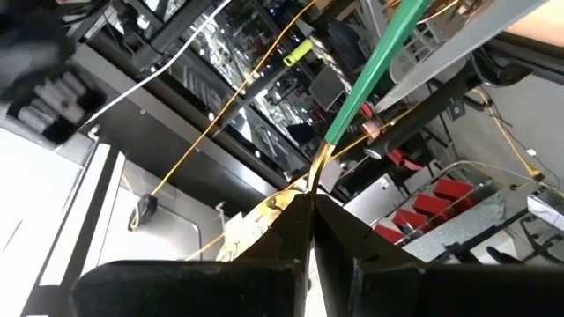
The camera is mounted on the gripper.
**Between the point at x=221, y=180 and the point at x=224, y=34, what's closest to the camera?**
the point at x=224, y=34

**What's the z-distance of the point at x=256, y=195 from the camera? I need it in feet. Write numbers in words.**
fourteen feet

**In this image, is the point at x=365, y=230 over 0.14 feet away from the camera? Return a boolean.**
true

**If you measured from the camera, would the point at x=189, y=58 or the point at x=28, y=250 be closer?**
the point at x=28, y=250

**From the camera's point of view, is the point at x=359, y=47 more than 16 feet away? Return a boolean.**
false

